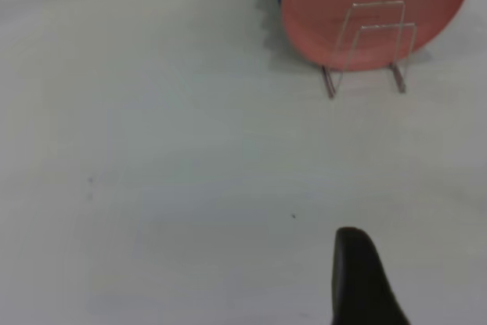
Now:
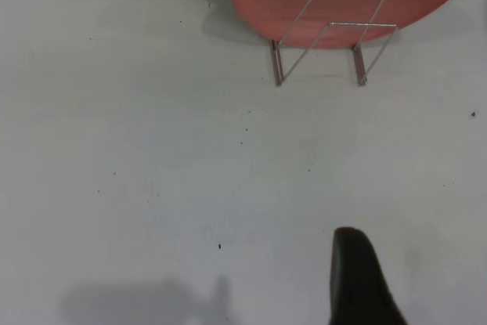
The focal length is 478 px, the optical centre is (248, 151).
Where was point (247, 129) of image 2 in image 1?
[311, 131]
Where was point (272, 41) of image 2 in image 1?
[323, 67]
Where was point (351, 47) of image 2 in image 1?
[389, 66]
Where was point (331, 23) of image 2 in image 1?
[368, 47]
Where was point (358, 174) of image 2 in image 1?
[410, 155]
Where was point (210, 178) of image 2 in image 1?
[285, 167]
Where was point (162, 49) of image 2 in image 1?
[239, 84]
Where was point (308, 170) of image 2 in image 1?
[367, 155]
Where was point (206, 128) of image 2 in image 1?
[278, 133]
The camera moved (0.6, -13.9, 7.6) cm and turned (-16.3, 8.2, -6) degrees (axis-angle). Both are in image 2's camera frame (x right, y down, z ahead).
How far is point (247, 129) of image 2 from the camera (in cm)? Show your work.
In image 1: (311, 131)
Lens distortion: small
With the camera's turn undone = (311, 131) rotated by (16.3, -8.2, 6) degrees = (253, -6)
Disparity in y = -6 - 129 = -135 px
Pixels from centre = -6 - 151 = -157 px
Depth = (focal length · move down - pixels from centre · move ahead) / disparity = (478 · (-13.9) - (-157) · 7.6) / (-135) = (-6644.2 - (-1193.2)) / (-135) = -5451 / (-135) = 40.4 cm
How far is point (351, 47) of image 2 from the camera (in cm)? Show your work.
In image 1: (389, 66)
Lens distortion: small
With the camera's turn undone = (389, 66) rotated by (16.3, -8.2, 6) degrees = (342, -67)
Disparity in y = -67 - 47 = -114 px
Pixels from centre = -67 - 151 = -218 px
Depth = (focal length · move down - pixels from centre · move ahead) / disparity = (478 · (-13.9) - (-218) · 7.6) / (-114) = (-6644.2 - (-1656.8)) / (-114) = -4987.4 / (-114) = 43.7 cm
